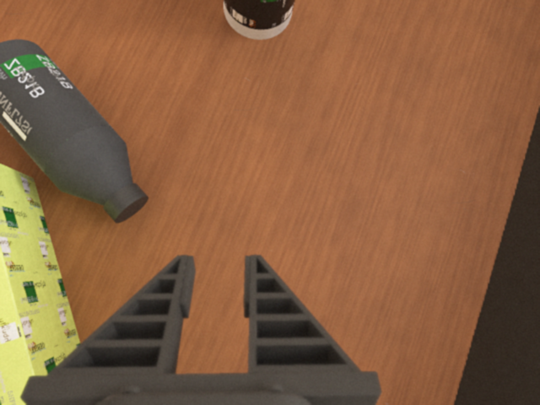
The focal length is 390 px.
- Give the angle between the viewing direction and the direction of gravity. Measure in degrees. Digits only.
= 11
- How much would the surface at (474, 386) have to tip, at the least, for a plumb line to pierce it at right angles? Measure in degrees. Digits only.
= 90
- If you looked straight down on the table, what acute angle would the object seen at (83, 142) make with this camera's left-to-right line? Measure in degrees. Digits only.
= 48
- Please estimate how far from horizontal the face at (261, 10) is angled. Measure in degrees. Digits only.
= 90
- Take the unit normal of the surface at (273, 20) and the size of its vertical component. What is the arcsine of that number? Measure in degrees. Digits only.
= 0
